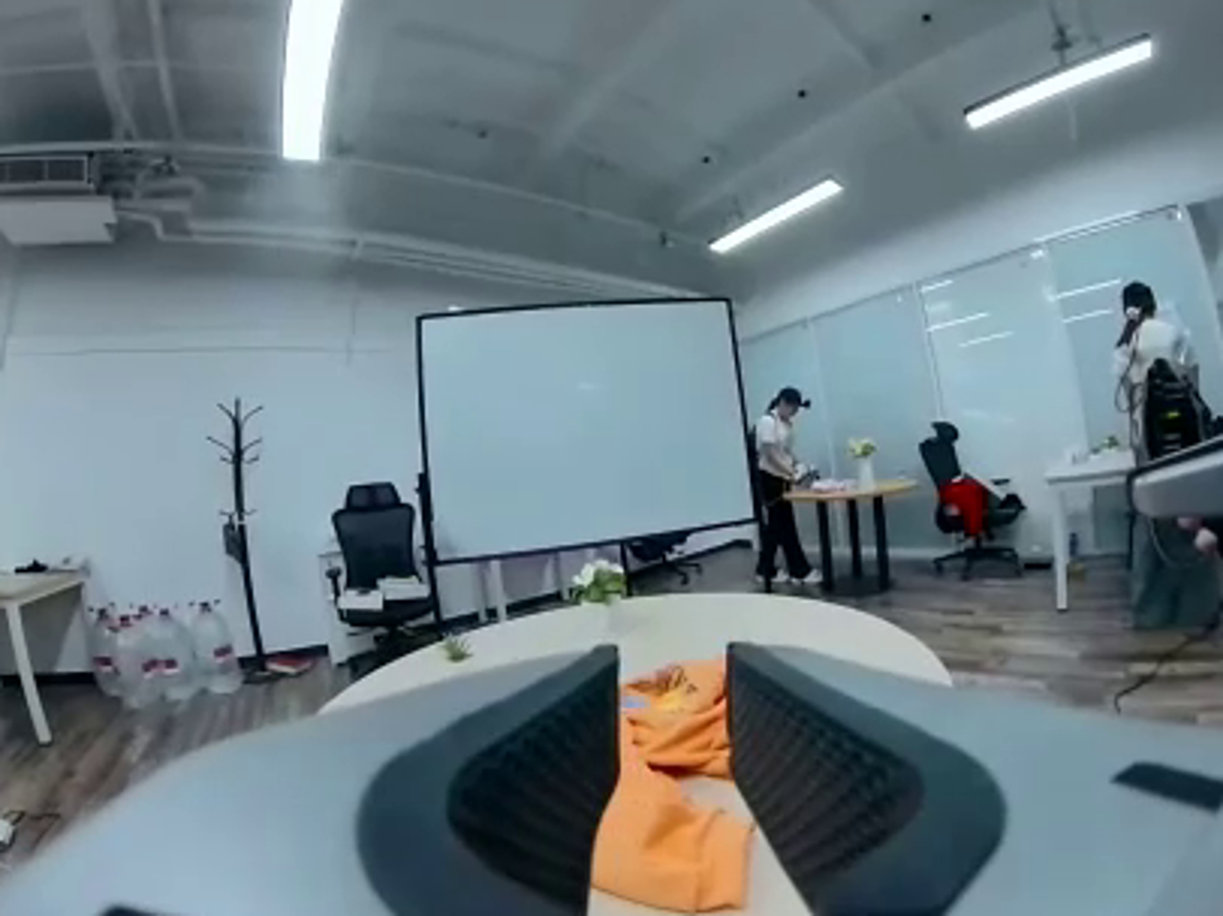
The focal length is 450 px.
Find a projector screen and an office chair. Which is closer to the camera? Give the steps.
Projector screen: pixel (579, 429), depth: about 160.9 cm
Office chair: pixel (384, 555), depth: about 255.3 cm
Comparison: 160.9 < 255.3
Closer to the camera: projector screen
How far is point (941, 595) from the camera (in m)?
2.663
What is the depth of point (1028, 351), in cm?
292.2
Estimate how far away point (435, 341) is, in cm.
152.1
